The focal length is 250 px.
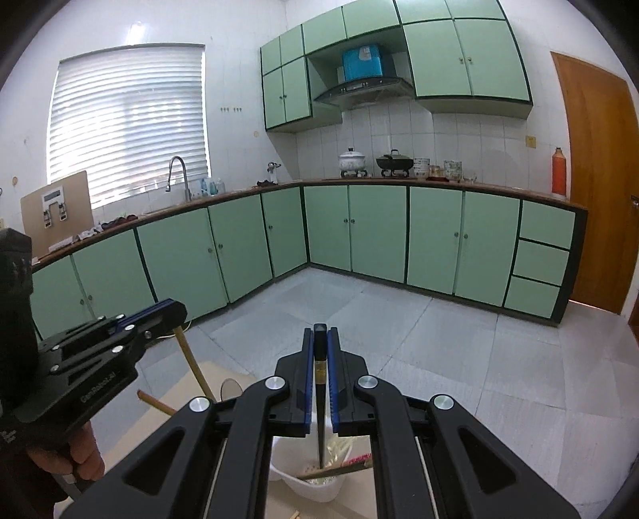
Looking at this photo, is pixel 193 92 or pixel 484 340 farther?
pixel 193 92

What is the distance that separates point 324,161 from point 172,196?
153.7 cm

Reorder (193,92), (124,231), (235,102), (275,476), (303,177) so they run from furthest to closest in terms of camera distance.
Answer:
(303,177) > (235,102) > (193,92) > (124,231) > (275,476)

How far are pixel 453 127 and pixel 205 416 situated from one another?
2122 millimetres

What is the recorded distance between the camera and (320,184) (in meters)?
1.860

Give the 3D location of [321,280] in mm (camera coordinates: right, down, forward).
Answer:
(15, 66, 2012)

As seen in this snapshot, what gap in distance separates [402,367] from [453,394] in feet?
0.945

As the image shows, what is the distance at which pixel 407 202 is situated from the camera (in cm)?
146.4

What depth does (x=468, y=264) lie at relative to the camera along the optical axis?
1.328 meters

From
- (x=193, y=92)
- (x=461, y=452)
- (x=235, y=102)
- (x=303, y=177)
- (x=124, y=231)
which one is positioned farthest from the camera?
(x=303, y=177)

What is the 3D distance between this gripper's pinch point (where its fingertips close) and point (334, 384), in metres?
0.049

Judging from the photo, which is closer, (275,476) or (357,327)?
(275,476)

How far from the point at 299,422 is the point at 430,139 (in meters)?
2.126

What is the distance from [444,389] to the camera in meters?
0.875

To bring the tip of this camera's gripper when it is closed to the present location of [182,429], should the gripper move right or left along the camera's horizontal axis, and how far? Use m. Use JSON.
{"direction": "left", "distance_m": 0.042}

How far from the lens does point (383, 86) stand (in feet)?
4.253

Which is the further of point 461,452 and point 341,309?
point 341,309

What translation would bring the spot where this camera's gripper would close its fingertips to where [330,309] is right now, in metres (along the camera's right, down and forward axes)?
(0.068, 0.207, 1.451)

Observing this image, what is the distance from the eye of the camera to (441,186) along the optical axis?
1270 millimetres

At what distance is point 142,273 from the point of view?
3.789 ft

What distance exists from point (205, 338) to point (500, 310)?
73.92 inches

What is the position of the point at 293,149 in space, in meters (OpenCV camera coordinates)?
(-0.297, -1.376, 2.503)

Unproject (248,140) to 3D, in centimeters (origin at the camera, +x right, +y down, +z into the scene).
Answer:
(-68.7, -126.8, 205.6)

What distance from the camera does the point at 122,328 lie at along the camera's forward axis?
11.9 cm

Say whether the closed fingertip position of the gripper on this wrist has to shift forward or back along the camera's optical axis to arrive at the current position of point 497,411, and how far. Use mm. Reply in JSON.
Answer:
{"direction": "forward", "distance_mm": 556}

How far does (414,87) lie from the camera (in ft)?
3.819

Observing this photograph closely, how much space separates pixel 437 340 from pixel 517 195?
0.936 m
